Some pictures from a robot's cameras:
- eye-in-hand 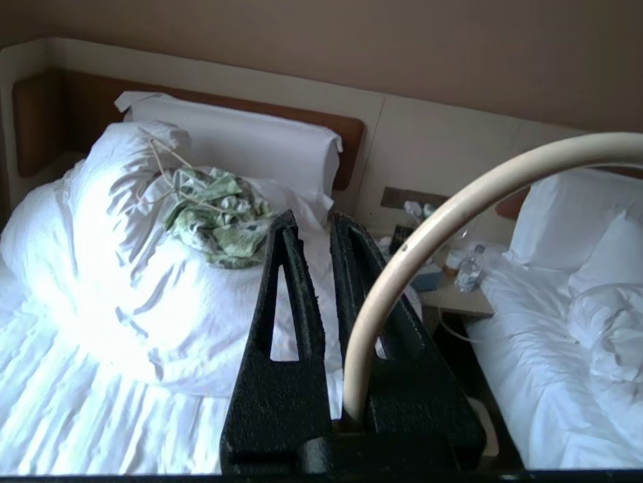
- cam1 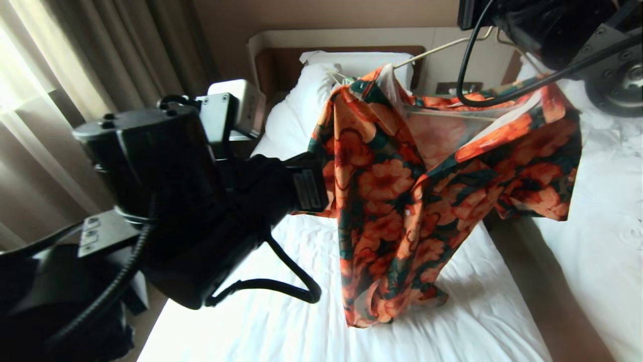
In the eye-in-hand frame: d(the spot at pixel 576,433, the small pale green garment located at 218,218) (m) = 1.1
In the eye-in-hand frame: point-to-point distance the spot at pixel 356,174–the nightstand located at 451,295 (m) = 0.6
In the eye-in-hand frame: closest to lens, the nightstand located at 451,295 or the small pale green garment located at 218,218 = small pale green garment
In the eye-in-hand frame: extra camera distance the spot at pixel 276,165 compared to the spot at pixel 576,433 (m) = 0.3
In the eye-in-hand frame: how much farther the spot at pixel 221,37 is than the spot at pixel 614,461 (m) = 0.4
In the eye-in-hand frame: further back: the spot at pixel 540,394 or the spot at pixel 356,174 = spot at pixel 356,174
